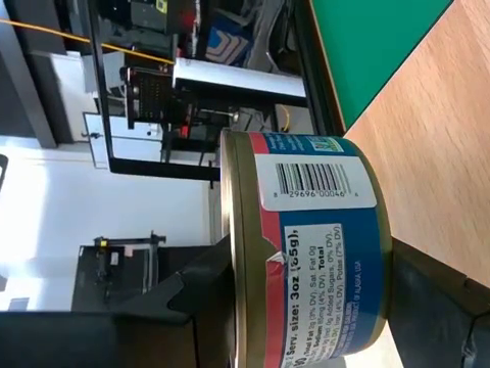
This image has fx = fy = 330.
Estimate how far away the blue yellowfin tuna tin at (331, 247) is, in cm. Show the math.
Real size ≈ 4.2 cm
Edge pixels: (232, 250), (390, 246)
Apparent size = sqrt((390 - 232)^2 + (250 - 246)^2) = 158 px
Depth = focal length * real size / apparent size = 330 * 4.2 / 158 = 8.8 cm
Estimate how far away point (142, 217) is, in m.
3.724
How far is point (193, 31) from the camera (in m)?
1.848
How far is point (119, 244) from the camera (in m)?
2.536
